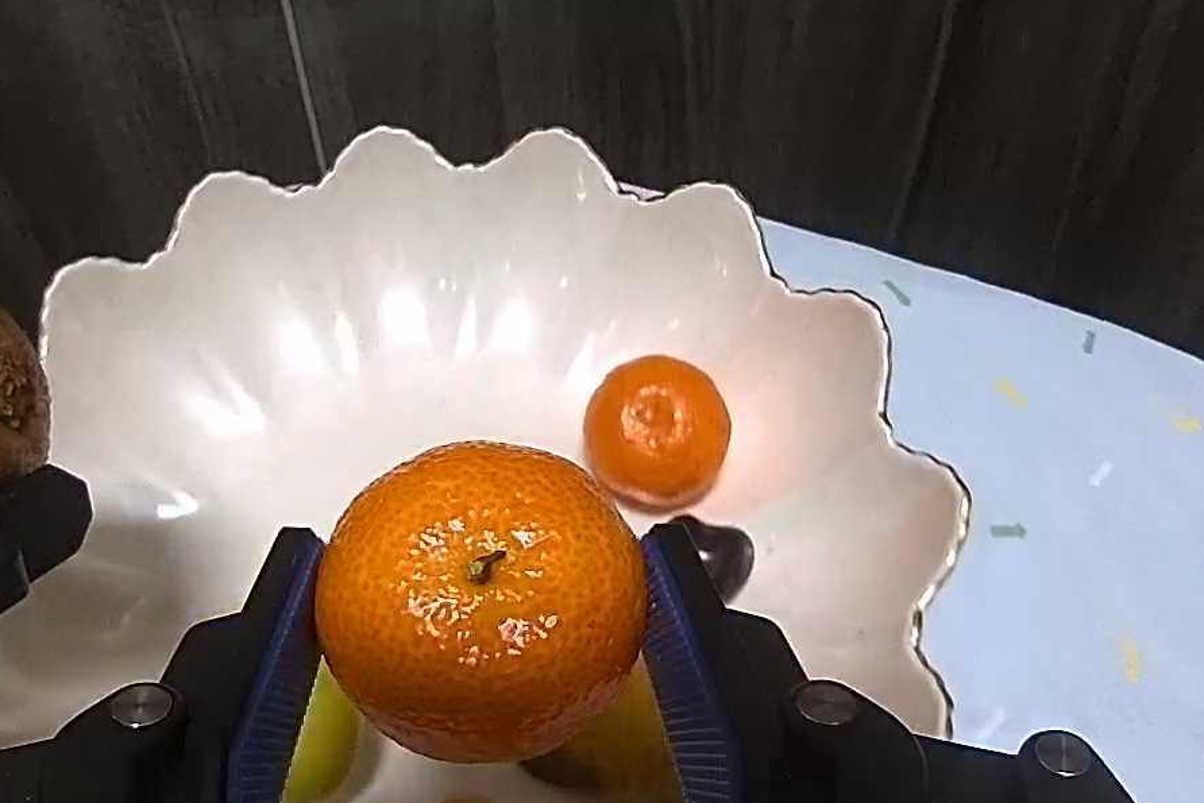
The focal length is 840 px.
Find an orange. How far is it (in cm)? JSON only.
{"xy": [478, 582], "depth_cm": 9.7}
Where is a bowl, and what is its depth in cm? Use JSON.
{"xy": [305, 339], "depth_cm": 29.8}
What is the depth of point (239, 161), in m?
0.46
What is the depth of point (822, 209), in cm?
60.4
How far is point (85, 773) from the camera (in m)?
0.06
